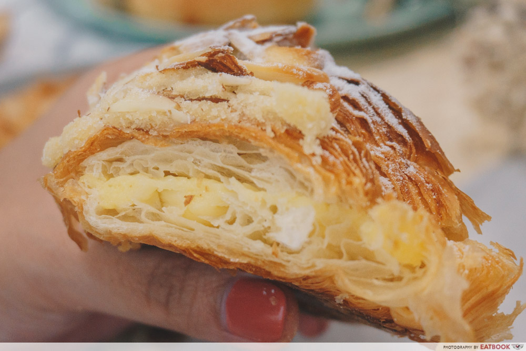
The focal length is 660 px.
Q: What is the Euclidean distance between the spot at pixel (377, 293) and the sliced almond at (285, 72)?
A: Just about 4.9 cm.
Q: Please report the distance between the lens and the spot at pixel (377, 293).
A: Close to 13.0 cm.
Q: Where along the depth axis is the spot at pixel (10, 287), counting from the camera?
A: That's 19.1 cm.
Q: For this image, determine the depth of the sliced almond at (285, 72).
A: The camera is 13.9 cm from the sliced almond at (285, 72).
